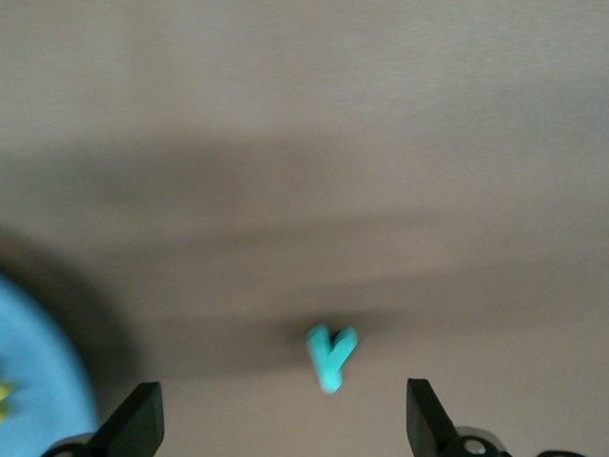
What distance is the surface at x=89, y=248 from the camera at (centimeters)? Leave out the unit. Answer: 19.8
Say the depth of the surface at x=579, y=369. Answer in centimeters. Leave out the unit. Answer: 22.5
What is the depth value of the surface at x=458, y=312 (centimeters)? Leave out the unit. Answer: 21.3
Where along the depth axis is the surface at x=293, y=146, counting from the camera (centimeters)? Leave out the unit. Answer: 18.7
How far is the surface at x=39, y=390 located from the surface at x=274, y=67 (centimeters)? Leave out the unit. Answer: 19.7
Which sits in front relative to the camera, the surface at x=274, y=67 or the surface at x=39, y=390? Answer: surface at x=274, y=67
